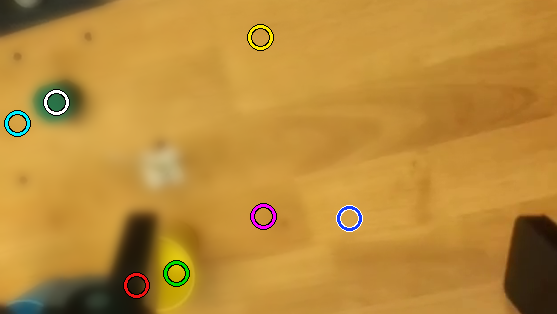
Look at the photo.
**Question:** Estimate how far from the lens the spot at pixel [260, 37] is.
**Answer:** roughly 638 millimetres

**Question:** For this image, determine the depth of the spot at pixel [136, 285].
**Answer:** roughly 123 millimetres

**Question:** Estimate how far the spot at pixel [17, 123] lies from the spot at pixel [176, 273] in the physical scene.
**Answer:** roughly 231 millimetres

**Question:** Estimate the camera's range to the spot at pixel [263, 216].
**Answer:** roughly 679 millimetres

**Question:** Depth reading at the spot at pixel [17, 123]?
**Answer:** roughly 669 millimetres

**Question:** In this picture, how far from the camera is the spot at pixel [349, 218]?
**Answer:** roughly 675 millimetres

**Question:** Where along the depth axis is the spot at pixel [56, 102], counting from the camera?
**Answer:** roughly 622 millimetres

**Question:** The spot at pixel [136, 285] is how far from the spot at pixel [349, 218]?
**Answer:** roughly 562 millimetres

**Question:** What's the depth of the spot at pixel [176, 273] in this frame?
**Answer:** roughly 658 millimetres

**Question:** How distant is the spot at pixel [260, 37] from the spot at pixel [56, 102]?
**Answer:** roughly 210 millimetres

